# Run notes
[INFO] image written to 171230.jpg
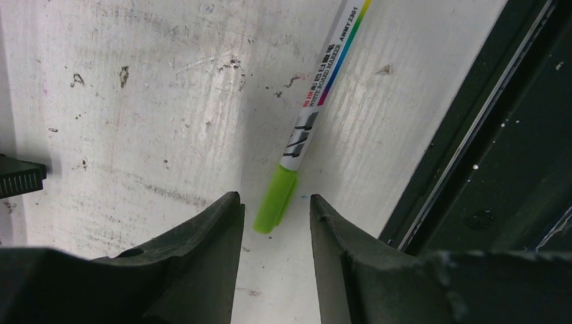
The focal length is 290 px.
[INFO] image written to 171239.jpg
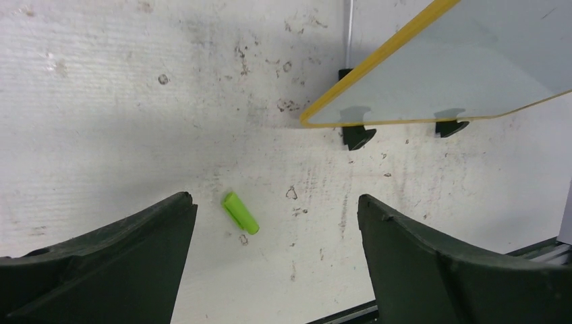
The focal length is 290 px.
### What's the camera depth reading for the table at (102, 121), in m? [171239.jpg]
0.191 meters

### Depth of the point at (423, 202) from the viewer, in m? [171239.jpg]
0.363 meters

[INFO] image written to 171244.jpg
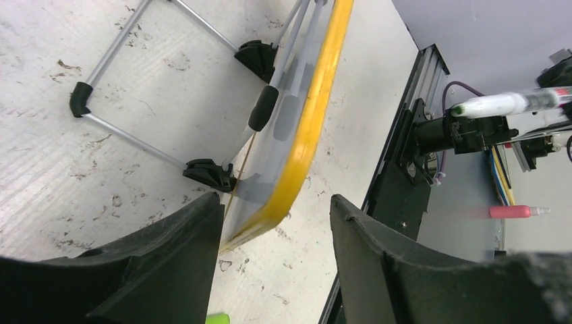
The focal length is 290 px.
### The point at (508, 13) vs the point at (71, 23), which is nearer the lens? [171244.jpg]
The point at (71, 23)

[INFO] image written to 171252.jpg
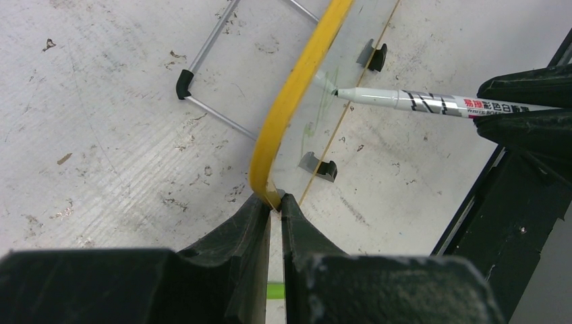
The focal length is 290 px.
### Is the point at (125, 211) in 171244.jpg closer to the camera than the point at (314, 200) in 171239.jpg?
Yes

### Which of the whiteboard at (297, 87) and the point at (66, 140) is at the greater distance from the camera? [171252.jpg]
The point at (66, 140)

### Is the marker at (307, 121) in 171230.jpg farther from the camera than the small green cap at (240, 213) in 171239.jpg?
No

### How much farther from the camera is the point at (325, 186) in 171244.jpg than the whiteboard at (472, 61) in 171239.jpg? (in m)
0.210 meters

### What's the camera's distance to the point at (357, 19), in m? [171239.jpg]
0.267 meters

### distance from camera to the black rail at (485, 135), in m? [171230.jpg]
0.151 meters

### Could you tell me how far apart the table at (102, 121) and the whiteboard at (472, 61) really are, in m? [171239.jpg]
0.237 meters

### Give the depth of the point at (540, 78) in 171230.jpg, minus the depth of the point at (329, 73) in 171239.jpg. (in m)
-0.128 meters

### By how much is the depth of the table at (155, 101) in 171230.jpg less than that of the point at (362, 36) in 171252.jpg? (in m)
0.189 meters

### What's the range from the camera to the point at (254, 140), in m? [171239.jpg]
0.243 meters

